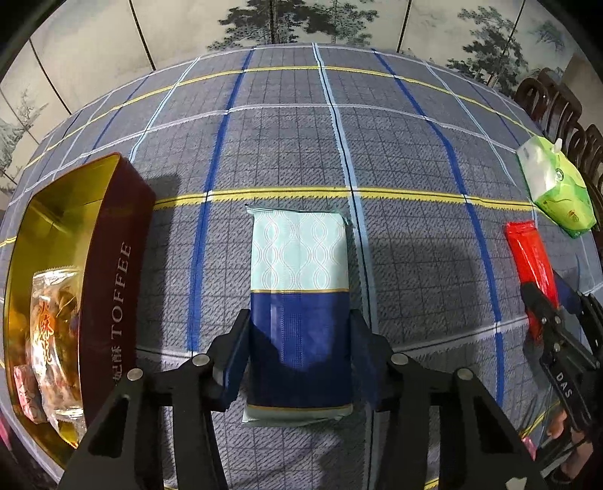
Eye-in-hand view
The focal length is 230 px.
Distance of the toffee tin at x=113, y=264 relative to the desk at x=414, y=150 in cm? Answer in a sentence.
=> The actual distance between the desk and the toffee tin is close to 24.3cm.
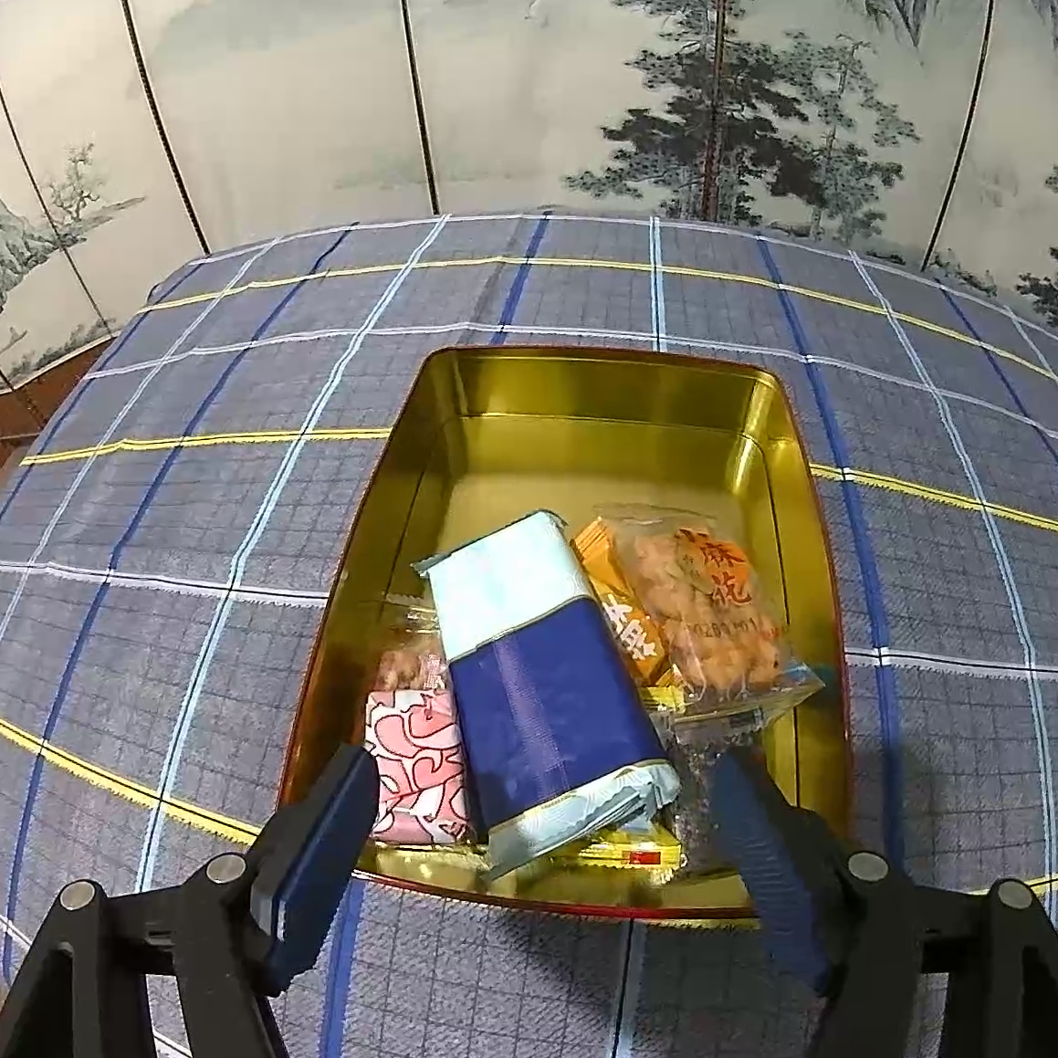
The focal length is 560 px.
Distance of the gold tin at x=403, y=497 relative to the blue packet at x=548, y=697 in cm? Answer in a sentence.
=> The actual distance between the blue packet and the gold tin is close to 12.7cm.
